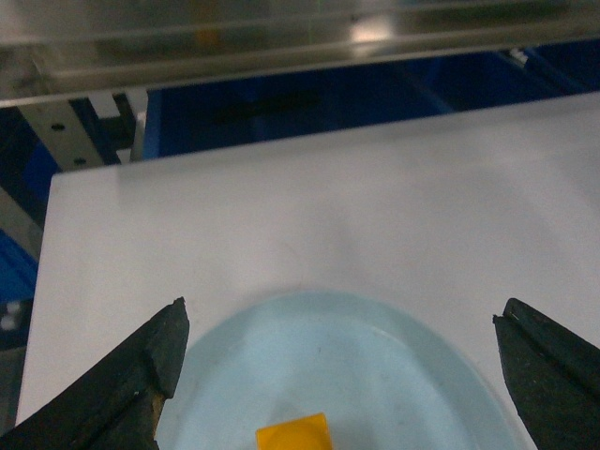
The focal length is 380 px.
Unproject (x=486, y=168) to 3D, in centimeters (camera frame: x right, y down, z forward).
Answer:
(15.2, -5.5, 31.9)

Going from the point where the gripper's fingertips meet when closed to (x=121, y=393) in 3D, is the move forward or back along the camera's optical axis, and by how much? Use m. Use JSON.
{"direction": "back", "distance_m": 0.029}

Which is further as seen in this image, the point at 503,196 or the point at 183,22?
the point at 503,196

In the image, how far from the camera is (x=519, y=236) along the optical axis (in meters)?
0.28

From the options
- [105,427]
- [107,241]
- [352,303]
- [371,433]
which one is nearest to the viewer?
[105,427]

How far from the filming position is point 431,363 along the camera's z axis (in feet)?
0.68

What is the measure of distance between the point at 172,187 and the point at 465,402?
0.807 ft

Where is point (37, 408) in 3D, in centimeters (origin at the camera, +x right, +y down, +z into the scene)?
(-14.2, 9.3, 20.0)

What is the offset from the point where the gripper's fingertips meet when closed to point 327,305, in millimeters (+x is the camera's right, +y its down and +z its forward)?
(4, 20, 124)

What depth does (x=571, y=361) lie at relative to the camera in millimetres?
76

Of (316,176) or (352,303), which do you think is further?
(316,176)

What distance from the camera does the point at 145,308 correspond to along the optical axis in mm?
234

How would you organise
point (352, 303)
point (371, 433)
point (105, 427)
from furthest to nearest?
point (352, 303), point (371, 433), point (105, 427)

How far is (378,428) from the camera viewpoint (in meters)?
0.20

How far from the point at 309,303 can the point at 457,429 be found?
0.10 m

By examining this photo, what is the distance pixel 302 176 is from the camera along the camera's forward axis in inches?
12.03

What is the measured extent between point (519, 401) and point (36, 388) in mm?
233

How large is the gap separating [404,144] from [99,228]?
9.97 inches

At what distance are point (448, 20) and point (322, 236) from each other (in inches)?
6.86

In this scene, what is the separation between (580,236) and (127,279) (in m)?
0.32

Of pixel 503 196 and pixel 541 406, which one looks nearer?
pixel 541 406

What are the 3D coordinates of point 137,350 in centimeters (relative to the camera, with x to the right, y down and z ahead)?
(-3.5, 2.4, 7.9)

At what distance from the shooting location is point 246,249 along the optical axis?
0.26 meters

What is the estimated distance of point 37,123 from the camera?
37.6cm

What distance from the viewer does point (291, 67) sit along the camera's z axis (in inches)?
9.78

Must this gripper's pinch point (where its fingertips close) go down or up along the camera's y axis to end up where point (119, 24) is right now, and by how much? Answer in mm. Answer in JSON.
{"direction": "up", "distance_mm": 133}

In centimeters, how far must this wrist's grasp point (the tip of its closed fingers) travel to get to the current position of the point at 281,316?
12.6
